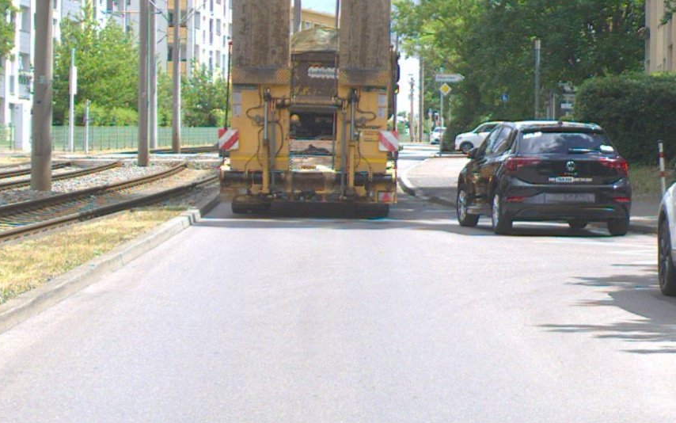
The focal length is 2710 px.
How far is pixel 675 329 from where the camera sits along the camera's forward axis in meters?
20.0

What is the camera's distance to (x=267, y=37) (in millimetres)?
38056

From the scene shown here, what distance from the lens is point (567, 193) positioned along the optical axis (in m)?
33.7

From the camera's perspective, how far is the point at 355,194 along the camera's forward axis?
38355 millimetres

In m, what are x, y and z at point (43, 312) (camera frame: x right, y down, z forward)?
(-2.14, 0.73, 19.75)

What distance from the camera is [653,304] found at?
2241 cm

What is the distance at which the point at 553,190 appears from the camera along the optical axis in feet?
110

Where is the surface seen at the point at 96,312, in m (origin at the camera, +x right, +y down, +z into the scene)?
(-1.85, 0.77, 20.84)

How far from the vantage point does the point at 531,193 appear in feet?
111

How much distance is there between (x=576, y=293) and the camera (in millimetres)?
23926

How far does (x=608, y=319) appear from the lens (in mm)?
20691
